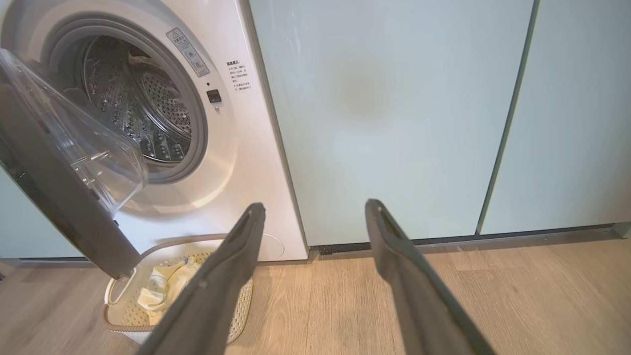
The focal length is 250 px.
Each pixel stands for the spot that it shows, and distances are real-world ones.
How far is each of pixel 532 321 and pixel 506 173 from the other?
1.002 feet

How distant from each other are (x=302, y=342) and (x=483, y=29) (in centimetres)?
64.0

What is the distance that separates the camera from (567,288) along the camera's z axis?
51.0 cm

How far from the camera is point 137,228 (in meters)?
0.63

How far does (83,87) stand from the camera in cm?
48.6

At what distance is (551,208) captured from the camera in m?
0.51

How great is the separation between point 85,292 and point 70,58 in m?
0.70

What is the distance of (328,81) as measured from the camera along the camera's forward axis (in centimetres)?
39.4

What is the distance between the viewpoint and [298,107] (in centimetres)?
42.1

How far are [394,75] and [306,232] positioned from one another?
15.23 inches

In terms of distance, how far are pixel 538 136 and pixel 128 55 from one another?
2.521ft

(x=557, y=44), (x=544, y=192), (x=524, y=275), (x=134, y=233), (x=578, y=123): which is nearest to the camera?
(x=557, y=44)

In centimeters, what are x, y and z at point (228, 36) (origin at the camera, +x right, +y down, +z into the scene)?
(-13.1, -21.2, 36.4)

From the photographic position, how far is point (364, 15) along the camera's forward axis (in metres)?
0.34

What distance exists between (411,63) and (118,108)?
0.57 m

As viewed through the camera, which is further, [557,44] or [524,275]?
[524,275]

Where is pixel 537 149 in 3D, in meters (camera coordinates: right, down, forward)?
(0.410, -0.052, 0.438)

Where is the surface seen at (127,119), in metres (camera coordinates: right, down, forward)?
(-0.393, -0.122, 0.499)

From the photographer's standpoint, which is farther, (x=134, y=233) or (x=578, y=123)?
(x=134, y=233)

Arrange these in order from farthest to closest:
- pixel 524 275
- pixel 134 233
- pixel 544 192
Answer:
pixel 134 233
pixel 524 275
pixel 544 192

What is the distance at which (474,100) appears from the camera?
0.40 m

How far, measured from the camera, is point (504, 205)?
0.52 metres

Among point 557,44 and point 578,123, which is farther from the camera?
point 578,123
